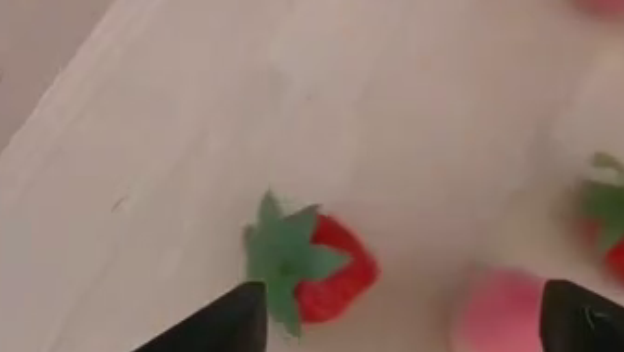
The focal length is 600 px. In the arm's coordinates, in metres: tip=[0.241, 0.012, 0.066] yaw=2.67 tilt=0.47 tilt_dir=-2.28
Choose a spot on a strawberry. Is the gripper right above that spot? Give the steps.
Strawberry: at (313, 264)
Spot straight below the gripper: (345, 293)
Offset right in the picture ≈ -0.009 m
Offset up in the picture ≈ 0.008 m
Picture right, in the arm's axes = (cos(yaw), sin(yaw)) = (cos(2.67), sin(2.67)) = (-0.891, 0.454)
Picture up, in the arm's axes = (-sin(yaw), cos(yaw)) = (-0.454, -0.891)
Move = offset right * picture right + offset up * picture up = -0.009 * (-0.891, 0.454) + 0.008 * (-0.454, -0.891) = (0.004, -0.011) m
Goal = tip + move = (0.241, 0.012) + (0.004, -0.011) = (0.245, 0.001) m
Distance to move = sqrt(0.004^2 + (-0.011)^2) = 0.012 m
Lined up (within 0.02 m)? 0.012 < 0.02, so yes
